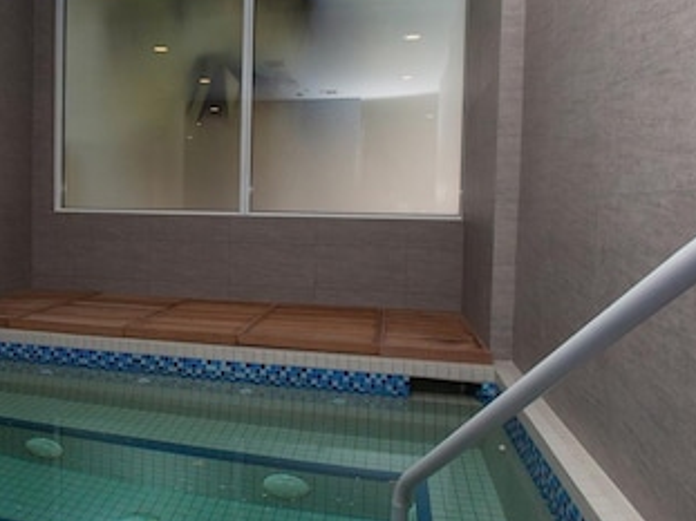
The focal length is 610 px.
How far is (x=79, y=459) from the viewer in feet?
8.31

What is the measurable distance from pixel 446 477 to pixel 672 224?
143 centimetres

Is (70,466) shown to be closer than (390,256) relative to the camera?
Yes

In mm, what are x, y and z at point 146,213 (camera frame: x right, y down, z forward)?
(-1794, -417, 5118)

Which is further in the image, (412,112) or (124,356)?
(412,112)

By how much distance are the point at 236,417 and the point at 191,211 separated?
2.42 m

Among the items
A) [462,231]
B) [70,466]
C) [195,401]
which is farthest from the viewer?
[462,231]

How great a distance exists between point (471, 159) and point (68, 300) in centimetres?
329

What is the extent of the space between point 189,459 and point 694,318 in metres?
1.97

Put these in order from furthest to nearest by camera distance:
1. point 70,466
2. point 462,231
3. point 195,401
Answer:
point 462,231
point 195,401
point 70,466

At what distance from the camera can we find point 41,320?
3.89 meters

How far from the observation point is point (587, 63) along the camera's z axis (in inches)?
96.8

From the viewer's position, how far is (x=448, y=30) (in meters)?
4.97

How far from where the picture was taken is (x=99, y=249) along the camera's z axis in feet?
17.0

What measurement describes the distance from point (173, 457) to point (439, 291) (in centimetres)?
285

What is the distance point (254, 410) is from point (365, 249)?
2030mm

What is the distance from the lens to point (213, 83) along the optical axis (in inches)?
202

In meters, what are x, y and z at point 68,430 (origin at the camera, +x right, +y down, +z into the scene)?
(-1.39, 0.85, 2.83)

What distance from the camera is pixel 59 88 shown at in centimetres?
517

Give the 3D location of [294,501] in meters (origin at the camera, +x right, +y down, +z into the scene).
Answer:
(-0.23, 0.93, 2.41)

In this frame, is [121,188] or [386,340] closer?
[386,340]

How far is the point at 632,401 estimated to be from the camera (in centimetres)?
200

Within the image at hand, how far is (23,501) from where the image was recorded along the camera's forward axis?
6.96 feet
